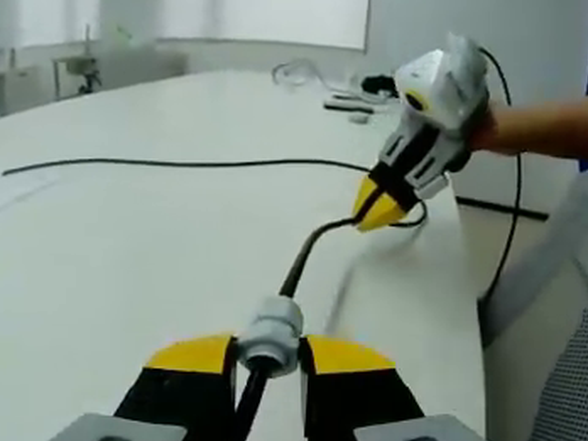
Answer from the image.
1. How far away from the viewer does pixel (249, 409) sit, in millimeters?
It's 105 millimeters away.
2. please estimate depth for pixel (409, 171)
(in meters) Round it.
Maybe 0.35 meters.
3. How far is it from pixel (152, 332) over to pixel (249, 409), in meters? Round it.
Straight line: 0.18 meters.
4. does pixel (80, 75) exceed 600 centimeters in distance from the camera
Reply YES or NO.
NO
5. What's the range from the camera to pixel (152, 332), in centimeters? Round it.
The camera is 25 centimeters from pixel (152, 332).
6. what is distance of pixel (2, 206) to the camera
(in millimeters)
Depth: 366 millimeters.
